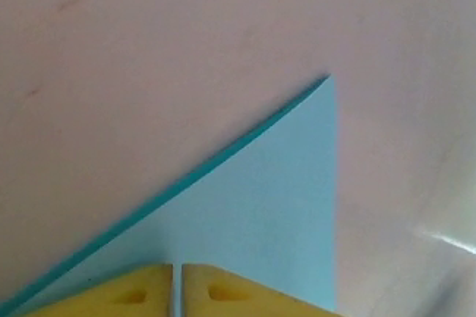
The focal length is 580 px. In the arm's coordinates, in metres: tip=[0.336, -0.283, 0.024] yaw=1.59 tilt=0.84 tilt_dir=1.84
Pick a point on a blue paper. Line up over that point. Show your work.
Blue paper: pixel (249, 212)
Spot straight below the gripper: (153, 279)
Error right in the image ≈ 0.026 m
Error up in the image ≈ 0.003 m
Image right, in the arm's axes = (cos(yaw), sin(yaw)) = (cos(1.59), sin(1.59)) = (-0.019, 1.000)
Image up, in the arm's axes = (-sin(yaw), cos(yaw)) = (-1.000, -0.019)
Move = error right × image right + error up × image up = 0.026 × (-0.019, 1.000) + 0.003 × (-1.000, -0.019) = (-0.003, 0.026) m
New position = tip + move = (0.336, -0.283) + (-0.003, 0.026) = (0.333, -0.257) m
Distance to move = √((-0.003)² + 0.026²) = 0.026 m
Lined up before the move (within 0.02 m)? 0.026 ≥ 0.02, so no
